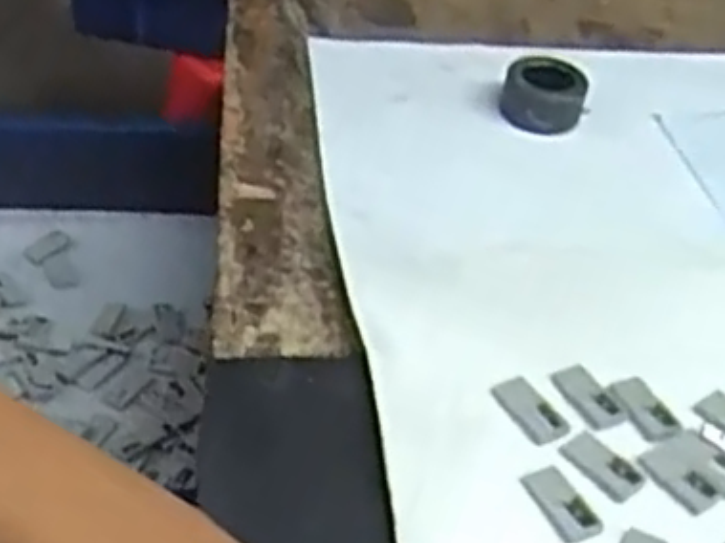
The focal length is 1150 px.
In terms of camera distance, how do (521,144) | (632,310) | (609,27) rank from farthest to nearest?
1. (609,27)
2. (521,144)
3. (632,310)

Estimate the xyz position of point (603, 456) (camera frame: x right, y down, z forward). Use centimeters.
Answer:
(8.0, 6.2, 38.1)

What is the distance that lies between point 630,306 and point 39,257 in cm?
38.5

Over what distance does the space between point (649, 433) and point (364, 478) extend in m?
0.104

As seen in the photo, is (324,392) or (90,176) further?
(90,176)

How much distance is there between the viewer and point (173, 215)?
71.5 centimetres

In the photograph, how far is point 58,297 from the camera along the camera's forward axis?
27.21 inches

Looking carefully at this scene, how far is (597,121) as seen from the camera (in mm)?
572

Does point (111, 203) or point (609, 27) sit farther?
point (111, 203)

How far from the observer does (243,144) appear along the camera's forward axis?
52.0cm

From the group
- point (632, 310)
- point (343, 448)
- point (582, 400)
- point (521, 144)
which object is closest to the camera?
point (343, 448)

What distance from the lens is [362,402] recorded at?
0.381 meters

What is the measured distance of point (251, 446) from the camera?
0.364m

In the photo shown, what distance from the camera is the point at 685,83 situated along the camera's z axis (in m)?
0.595

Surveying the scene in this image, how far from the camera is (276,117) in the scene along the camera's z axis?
1.785 feet

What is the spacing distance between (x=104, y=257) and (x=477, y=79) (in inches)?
10.60

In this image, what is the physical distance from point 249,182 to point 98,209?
25.5 cm

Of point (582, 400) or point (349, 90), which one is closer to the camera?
point (582, 400)

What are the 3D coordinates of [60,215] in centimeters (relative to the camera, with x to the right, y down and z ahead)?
(-19.1, -3.6, 72.6)

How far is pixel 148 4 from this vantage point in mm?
899

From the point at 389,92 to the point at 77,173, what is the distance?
0.242 m

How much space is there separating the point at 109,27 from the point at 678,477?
2.314 feet

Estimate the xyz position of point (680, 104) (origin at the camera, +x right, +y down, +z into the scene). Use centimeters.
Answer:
(15.9, -8.4, 57.8)
